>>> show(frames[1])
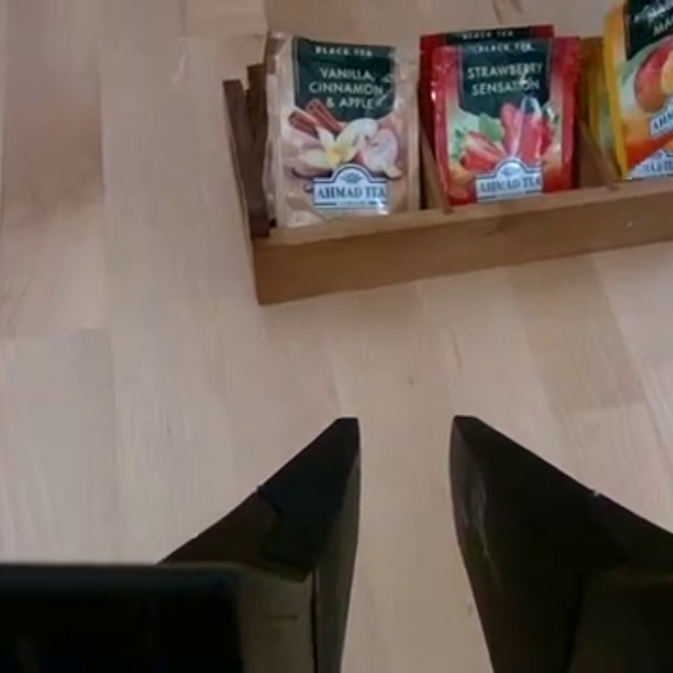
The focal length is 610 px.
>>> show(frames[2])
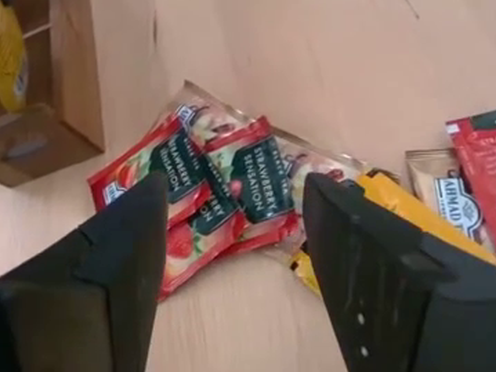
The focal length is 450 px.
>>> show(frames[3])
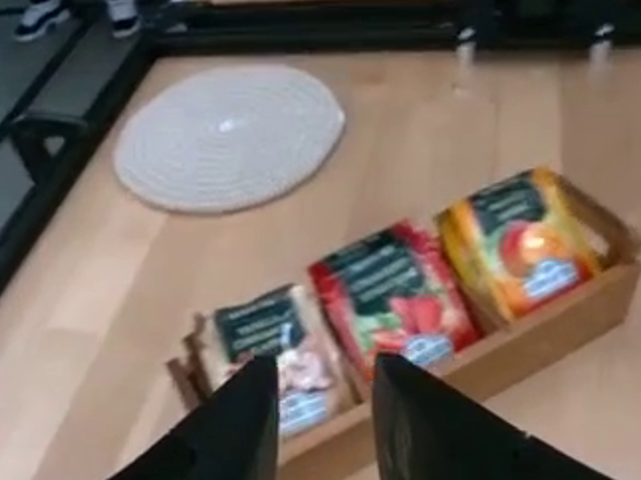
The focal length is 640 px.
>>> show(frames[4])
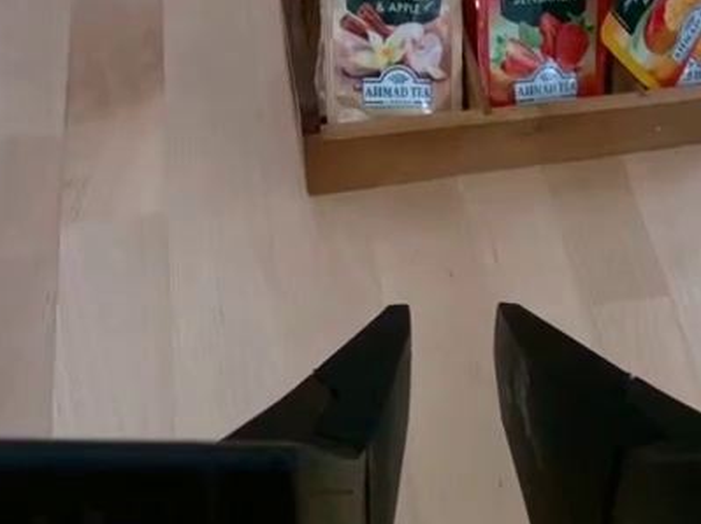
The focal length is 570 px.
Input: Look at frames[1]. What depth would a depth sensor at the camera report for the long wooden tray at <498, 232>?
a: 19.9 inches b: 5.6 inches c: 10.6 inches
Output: c: 10.6 inches
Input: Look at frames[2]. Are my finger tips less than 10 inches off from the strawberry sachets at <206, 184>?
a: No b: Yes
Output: b: Yes
